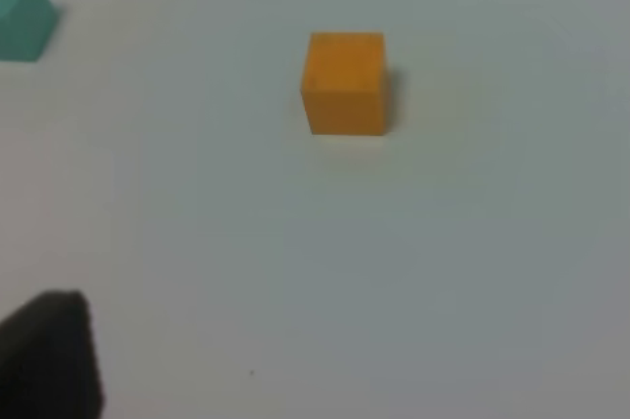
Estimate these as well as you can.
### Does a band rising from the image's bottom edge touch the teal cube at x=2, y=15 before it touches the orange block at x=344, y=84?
no

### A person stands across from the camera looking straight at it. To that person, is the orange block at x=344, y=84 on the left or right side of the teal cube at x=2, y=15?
left

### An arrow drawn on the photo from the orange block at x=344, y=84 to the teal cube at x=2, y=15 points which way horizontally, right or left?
left

